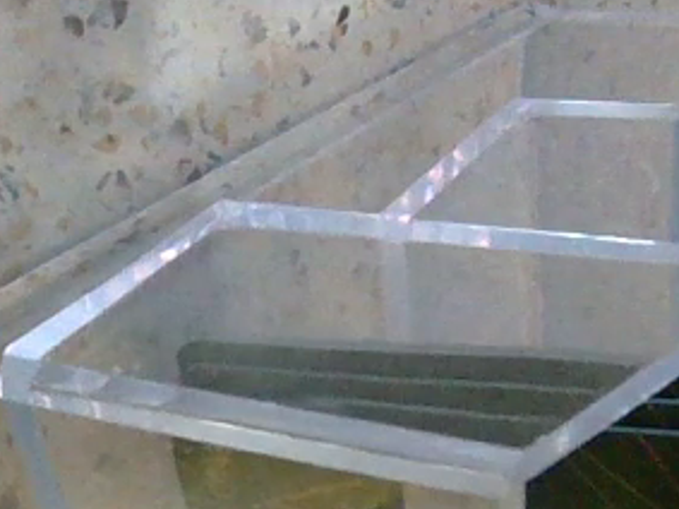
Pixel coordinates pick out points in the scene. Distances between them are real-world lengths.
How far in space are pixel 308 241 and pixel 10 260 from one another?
0.030m

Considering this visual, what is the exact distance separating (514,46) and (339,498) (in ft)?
0.254

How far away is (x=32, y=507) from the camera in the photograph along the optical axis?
0.080 meters

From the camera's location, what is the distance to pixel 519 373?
7.8 centimetres

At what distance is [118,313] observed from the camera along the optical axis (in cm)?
8.4

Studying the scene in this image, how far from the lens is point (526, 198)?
105 millimetres

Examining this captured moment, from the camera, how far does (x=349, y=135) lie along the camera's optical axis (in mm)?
107

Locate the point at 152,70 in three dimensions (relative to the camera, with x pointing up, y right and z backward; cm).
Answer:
(1.7, -1.7, -8.7)

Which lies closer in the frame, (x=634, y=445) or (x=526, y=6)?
(x=634, y=445)

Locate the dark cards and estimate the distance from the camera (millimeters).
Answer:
(617, 447), 86 millimeters

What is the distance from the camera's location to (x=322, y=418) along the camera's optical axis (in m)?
0.070

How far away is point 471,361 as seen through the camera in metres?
0.080

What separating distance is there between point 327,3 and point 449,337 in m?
0.041

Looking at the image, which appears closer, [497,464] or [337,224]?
[497,464]

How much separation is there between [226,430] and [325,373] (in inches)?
0.60

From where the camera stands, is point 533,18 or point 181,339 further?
point 533,18

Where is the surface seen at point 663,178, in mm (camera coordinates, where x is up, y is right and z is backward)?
(8, 34, -104)

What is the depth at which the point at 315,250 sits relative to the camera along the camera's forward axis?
0.094 metres
